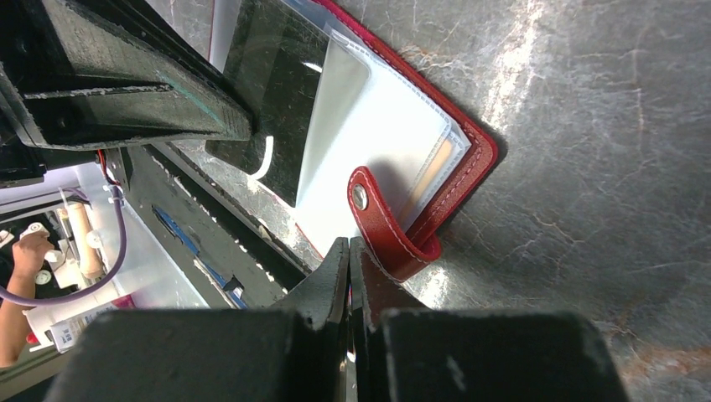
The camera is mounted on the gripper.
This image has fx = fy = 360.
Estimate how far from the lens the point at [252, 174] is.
Close to 185 millimetres.
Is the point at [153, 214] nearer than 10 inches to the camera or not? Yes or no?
no
